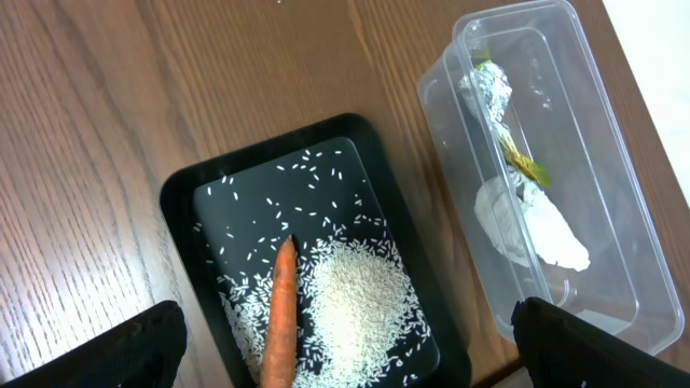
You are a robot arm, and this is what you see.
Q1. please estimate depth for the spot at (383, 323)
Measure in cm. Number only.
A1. 32.9

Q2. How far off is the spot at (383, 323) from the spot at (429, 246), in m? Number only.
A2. 0.088

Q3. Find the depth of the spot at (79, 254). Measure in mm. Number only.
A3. 275

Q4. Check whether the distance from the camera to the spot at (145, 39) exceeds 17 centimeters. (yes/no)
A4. yes

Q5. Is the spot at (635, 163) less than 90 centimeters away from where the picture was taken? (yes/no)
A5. yes

